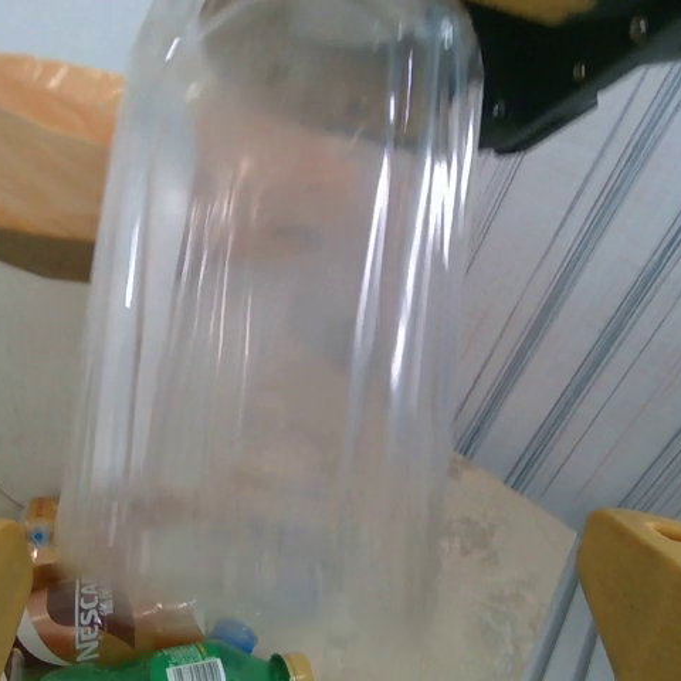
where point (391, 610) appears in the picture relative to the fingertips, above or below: below
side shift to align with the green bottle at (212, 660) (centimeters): 4.8 to the left
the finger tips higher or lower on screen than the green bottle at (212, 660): higher
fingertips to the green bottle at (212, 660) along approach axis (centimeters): 13.0
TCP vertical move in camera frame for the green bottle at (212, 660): down
